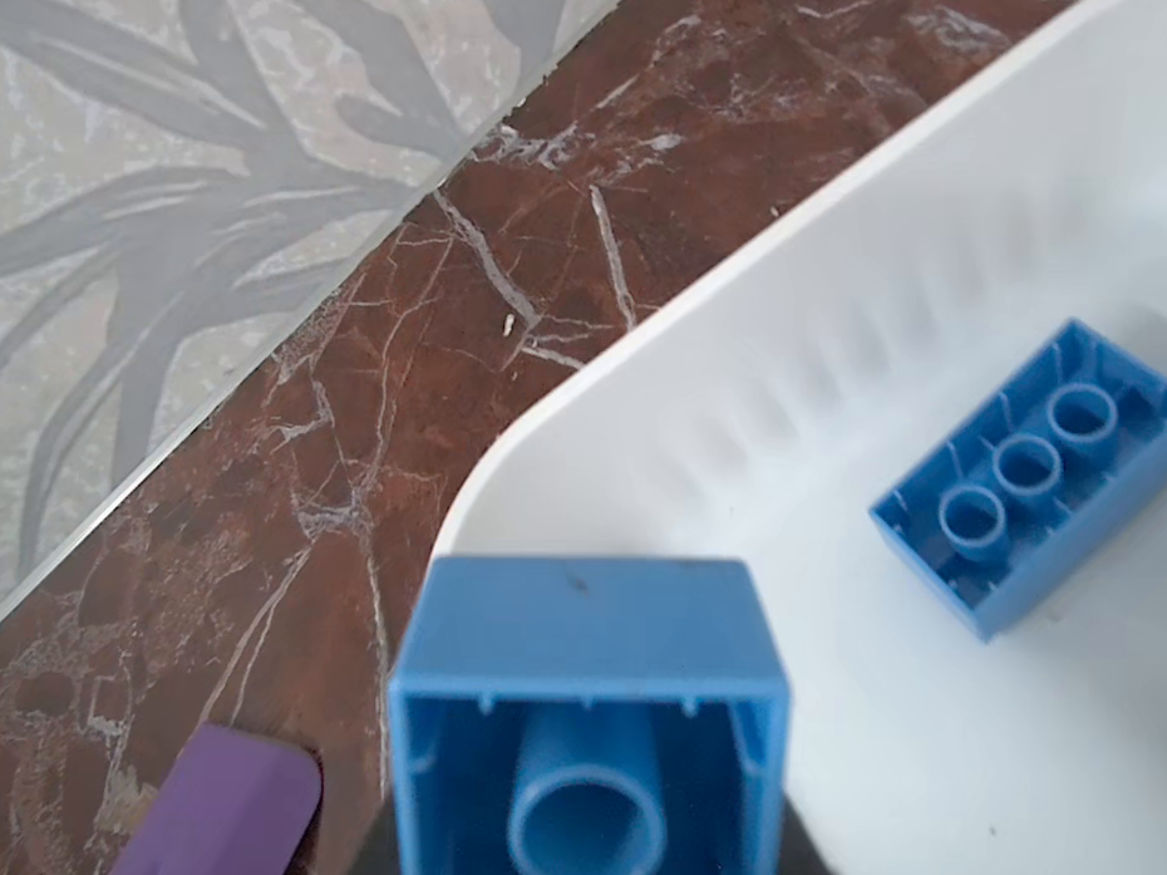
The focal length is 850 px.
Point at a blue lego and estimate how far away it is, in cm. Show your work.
Location: (585, 689)
Opposite edges: (397, 818), (781, 818)
Apparent span = 781 − 397 = 384 px
Actual span ≈ 3.2 cm
Depth = focal length × actual span ÷ apparent span = 850 × 3.2 ÷ 384 = 7.1 cm
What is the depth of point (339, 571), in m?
0.304
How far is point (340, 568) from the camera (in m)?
0.304
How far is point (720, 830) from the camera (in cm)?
7.6
